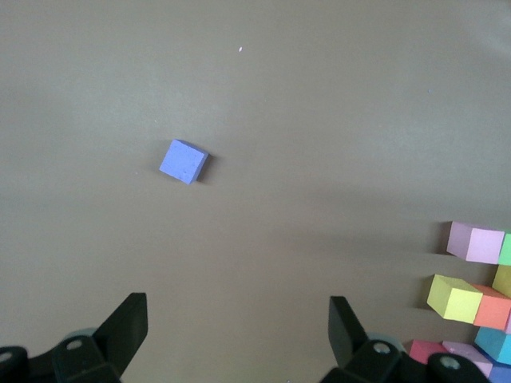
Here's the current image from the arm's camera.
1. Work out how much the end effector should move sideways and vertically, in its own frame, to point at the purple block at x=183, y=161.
12.0 cm left, then 8.7 cm up
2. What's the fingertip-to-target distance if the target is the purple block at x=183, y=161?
approx. 41.0 cm
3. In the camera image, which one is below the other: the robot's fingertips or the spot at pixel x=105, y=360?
the spot at pixel x=105, y=360
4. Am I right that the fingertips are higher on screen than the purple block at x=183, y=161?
no
